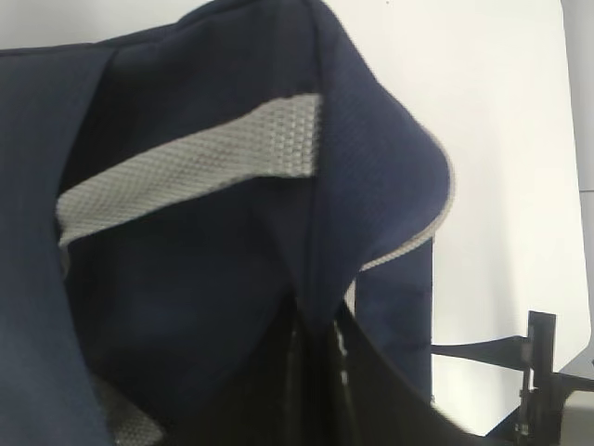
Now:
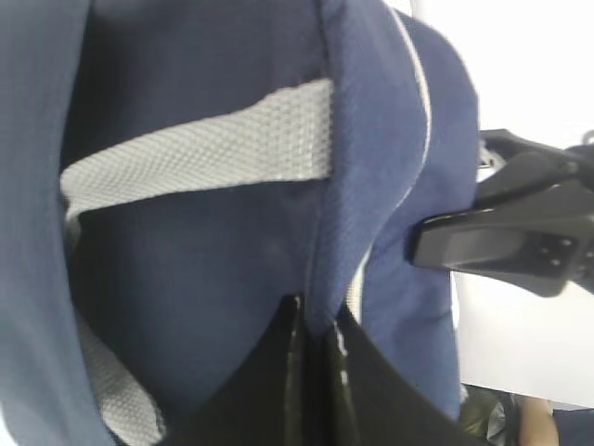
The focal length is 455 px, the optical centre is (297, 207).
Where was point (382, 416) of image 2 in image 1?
on the gripper
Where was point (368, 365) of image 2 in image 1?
on the gripper
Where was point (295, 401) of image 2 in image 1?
on the gripper
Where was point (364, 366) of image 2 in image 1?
on the gripper
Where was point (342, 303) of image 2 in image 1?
on the gripper
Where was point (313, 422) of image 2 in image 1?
on the gripper
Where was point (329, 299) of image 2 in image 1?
moved
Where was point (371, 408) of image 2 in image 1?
on the gripper
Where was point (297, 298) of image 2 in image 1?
on the gripper
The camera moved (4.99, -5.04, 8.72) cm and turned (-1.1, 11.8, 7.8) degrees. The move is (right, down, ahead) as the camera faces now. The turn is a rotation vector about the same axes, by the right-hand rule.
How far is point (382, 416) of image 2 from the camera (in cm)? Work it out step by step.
In image 1: it moves with the camera, so can't triangulate
Estimated depth ≈ 6.8 cm
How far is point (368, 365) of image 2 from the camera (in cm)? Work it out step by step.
In image 1: it moves with the camera, so can't triangulate
Estimated depth ≈ 8.3 cm
